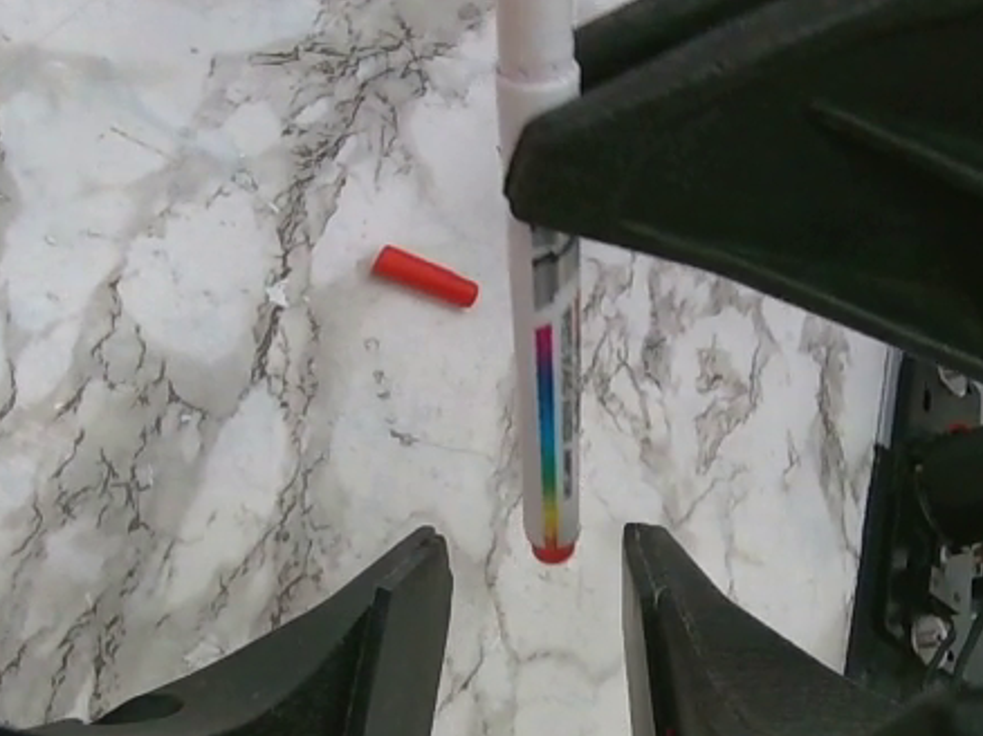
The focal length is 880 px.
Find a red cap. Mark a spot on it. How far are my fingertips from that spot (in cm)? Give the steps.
Where the fingertips would meet: at (533, 545), depth ≈ 14.9 cm
Red cap: at (396, 265), depth ≈ 32.8 cm
Ahead = object depth - fingertip depth = 32.8 - 14.9 = 17.9 cm
Right of the fingertips ≈ -6.0 cm
Down from the fingertips ≈ -8.2 cm
Straight-line distance = sqrt(ahead^2 + right^2 + down^2) = sqrt(17.9^2 + (-6.0)^2 + (-8.2)^2) = 20.6 cm
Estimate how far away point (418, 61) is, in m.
0.37
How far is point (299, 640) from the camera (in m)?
0.09
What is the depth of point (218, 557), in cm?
27.0
